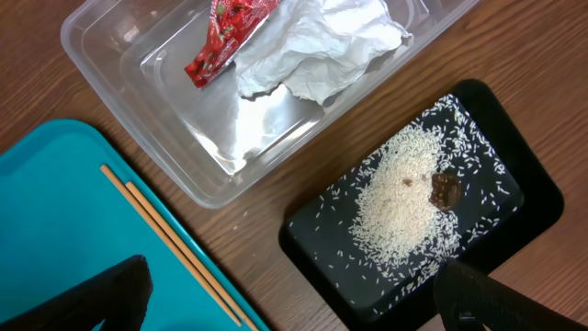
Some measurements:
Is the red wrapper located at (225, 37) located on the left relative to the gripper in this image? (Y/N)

Y.

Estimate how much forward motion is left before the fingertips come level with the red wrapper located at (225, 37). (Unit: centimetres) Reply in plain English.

Along the tool axis, the red wrapper located at (225, 37) sits beyond the tool tip by 24.1 cm.

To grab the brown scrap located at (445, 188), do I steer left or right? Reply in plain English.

Relative to the gripper, the brown scrap located at (445, 188) is on the right.

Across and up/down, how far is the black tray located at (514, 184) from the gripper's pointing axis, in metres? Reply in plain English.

Aligning the claw with the black tray located at (514, 184) in the gripper frame takes 0.268 m to the right and 0.099 m down.

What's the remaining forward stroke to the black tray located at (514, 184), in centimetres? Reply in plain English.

Measured along the approach axis, the fingertips are short of the black tray located at (514, 184) by 24.4 cm.

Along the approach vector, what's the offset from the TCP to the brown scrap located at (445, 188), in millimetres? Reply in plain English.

Ignoring sideways offset, the brown scrap located at (445, 188) is ahead of the fingertips along the approach axis by 231 mm.

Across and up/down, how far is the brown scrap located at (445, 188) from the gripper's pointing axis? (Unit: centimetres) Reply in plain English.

Aligning the claw with the brown scrap located at (445, 188) in gripper coordinates takes 17.7 cm to the right and 9.7 cm down.

